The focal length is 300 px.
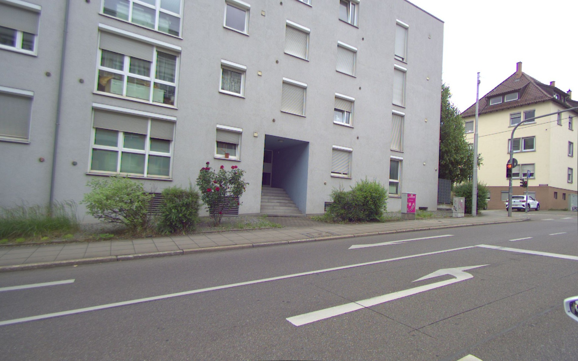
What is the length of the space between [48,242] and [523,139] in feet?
147

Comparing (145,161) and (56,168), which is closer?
(56,168)

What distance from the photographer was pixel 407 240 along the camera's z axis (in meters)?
8.89

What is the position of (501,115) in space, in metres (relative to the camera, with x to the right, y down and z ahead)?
(24.76, -7.62, 34.84)

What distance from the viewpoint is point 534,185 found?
31.7m

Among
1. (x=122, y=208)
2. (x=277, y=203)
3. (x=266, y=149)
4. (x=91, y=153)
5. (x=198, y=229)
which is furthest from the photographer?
(x=266, y=149)

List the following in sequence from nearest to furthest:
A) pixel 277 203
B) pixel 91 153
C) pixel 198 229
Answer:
pixel 198 229 < pixel 91 153 < pixel 277 203

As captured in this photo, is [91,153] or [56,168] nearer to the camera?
[56,168]

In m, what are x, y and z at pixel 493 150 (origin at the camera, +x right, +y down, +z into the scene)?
(24.15, -3.67, 35.41)

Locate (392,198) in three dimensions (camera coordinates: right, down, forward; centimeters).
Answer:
(621, 90, 1823)

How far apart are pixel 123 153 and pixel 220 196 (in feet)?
12.7

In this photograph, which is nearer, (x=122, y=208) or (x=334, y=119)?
(x=122, y=208)

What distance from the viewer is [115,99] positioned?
10.7m

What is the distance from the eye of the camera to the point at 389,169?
60.7 feet

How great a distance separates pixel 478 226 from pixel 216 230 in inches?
416

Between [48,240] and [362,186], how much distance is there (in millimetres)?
10795

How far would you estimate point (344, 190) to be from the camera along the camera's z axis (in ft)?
44.0

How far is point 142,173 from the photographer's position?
37.0 ft

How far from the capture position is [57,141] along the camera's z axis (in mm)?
9854

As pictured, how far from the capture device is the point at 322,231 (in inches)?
397

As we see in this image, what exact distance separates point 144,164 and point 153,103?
7.39ft

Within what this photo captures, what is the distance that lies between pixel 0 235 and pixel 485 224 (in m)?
17.1

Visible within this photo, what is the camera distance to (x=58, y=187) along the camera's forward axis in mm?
9870
